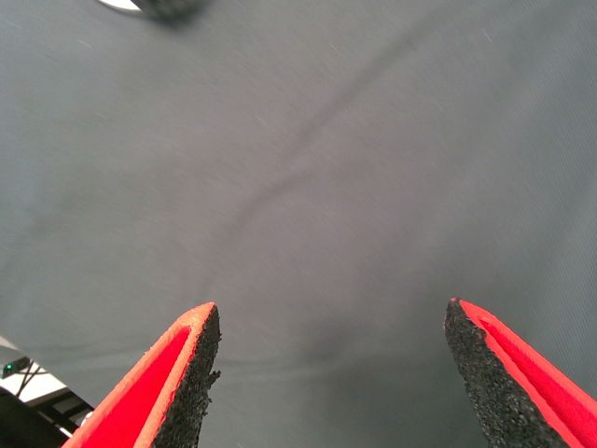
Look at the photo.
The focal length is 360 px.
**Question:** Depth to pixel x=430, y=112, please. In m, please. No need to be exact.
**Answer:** The depth is 0.17 m.

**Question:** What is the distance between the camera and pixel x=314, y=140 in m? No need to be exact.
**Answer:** It's about 0.18 m away.

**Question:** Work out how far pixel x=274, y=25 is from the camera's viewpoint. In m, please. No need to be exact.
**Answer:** Approximately 0.18 m.

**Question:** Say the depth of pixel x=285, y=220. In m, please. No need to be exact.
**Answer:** Somewhere near 0.19 m.

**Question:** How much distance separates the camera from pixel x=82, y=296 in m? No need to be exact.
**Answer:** It's 0.21 m away.

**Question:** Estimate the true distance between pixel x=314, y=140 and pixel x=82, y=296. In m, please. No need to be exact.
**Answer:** Estimated: 0.16 m.

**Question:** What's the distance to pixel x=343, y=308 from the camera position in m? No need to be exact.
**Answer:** It's roughly 0.19 m from the lens.

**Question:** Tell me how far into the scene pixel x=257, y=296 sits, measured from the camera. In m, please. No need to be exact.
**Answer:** Its depth is about 0.19 m.

